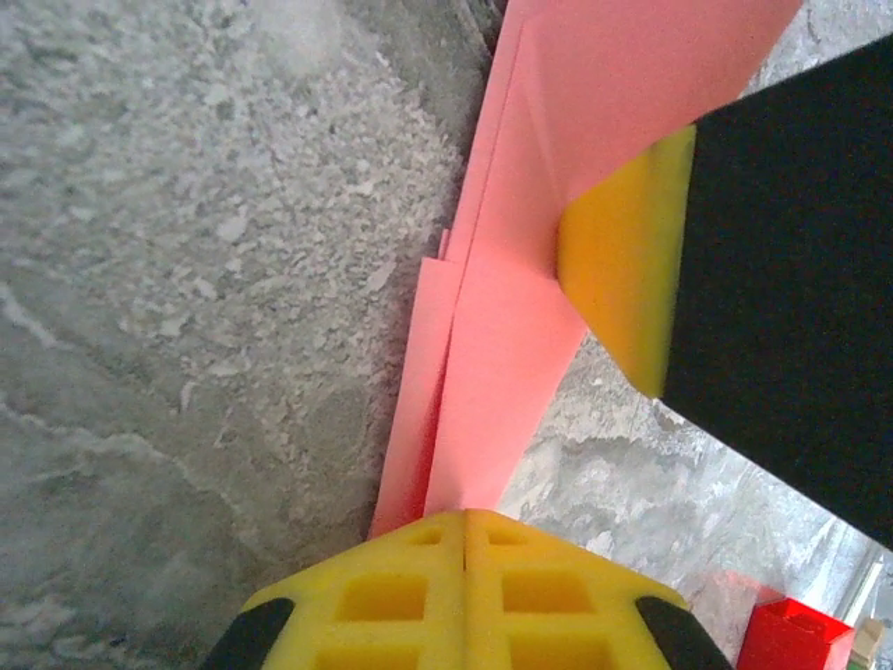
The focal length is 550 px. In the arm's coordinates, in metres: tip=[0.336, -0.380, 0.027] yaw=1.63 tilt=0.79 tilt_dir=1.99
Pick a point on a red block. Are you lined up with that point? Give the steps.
Red block: pixel (789, 635)
Going straight down, the gripper lands at: (429, 523)
Offset right in the image ≈ 0.201 m
Offset up in the image ≈ -0.131 m
Image right, in the arm's axes = (cos(yaw), sin(yaw)) = (cos(1.63), sin(1.63)) = (-0.059, 0.998)
Image up, in the arm's axes = (-sin(yaw), cos(yaw)) = (-0.998, -0.059)
Move = offset right × image right + offset up × image up = 0.201 × (-0.059, 0.998) + (-0.131) × (-0.998, -0.059) = (0.119, 0.208) m
New position = tip + move = (0.336, -0.380) + (0.119, 0.208) = (0.455, -0.172) m
Length of the move = √(0.119² + 0.208²) = 0.240 m
Lined up (within 0.02 m)? 0.240 ≥ 0.02, so no
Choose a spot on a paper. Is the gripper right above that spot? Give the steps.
Paper: pixel (593, 77)
Going straight down, the gripper lands at: (429, 523)
Offset right in the image ≈ 0.036 m
Offset up in the image ≈ 0.080 m
Image right, in the arm's axes = (cos(yaw), sin(yaw)) = (cos(1.63), sin(1.63)) = (-0.059, 0.998)
Image up, in the arm's axes = (-sin(yaw), cos(yaw)) = (-0.998, -0.059)
Move = offset right × image right + offset up × image up = 0.036 × (-0.059, 0.998) + 0.080 × (-0.998, -0.059) = (-0.082, 0.031) m
New position = tip + move = (0.336, -0.380) + (-0.082, 0.031) = (0.254, -0.349) m
Length of the move = √((-0.082)² + 0.031²) = 0.088 m
Lined up (within 0.02 m)? 0.088 ≥ 0.02, so no
